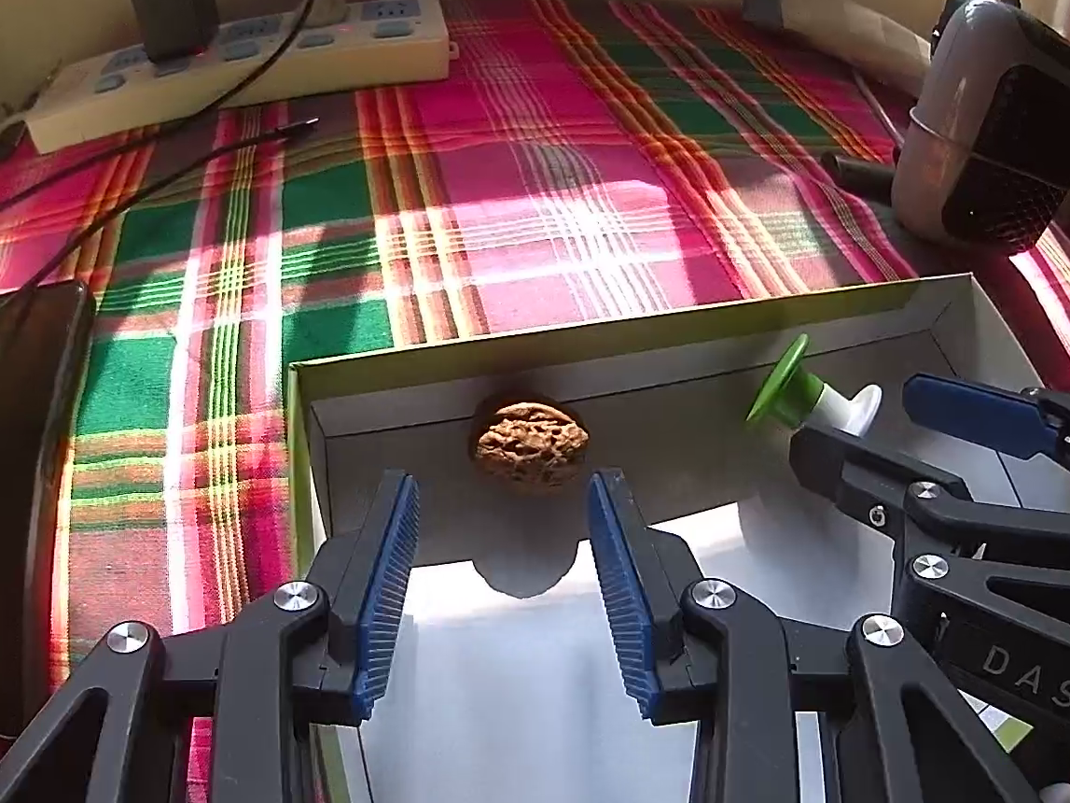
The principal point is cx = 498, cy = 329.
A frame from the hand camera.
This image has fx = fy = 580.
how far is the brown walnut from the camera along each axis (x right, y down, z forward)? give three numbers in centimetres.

(0.6, 2.4, 13.3)

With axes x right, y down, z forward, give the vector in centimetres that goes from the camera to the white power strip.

(-13.9, -14.2, 25.4)

